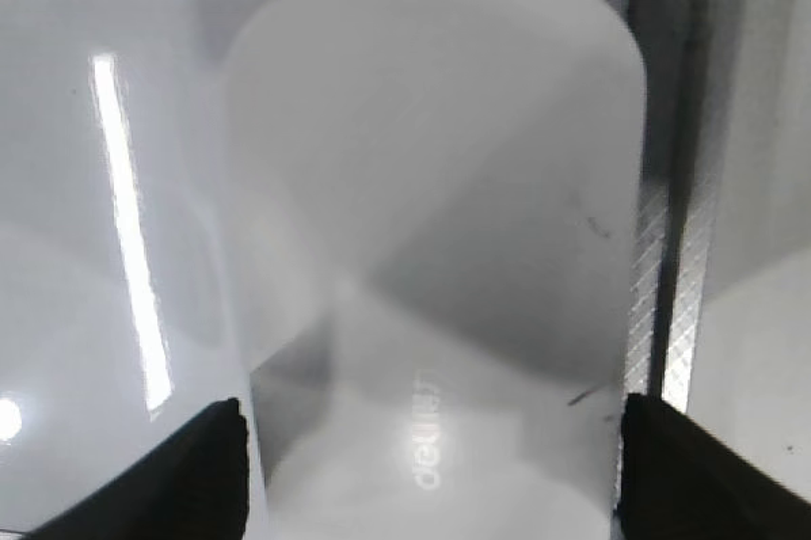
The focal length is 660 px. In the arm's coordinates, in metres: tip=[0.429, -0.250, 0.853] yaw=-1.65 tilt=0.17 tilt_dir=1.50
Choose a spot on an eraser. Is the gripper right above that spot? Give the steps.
Eraser: pixel (434, 312)
Spot straight below the gripper: (430, 440)
Error right in the image ≈ 0.003 m
Error up in the image ≈ 0.030 m
Image right, in the arm's axes = (cos(yaw), sin(yaw)) = (cos(-1.65), sin(-1.65)) = (-0.079, -0.997)
Image up, in the arm's axes = (-sin(yaw), cos(yaw)) = (0.997, -0.079)
Move = error right × image right + error up × image up = 0.003 × (-0.079, -0.997) + 0.030 × (0.997, -0.079) = (0.030, -0.005) m
Goal = tip + move = (0.429, -0.250) + (0.030, -0.005) = (0.459, -0.255) m
Length of the move = √(0.030² + (-0.005)²) = 0.030 m
Lined up (within 0.02 m)? 0.030 ≥ 0.02, so no
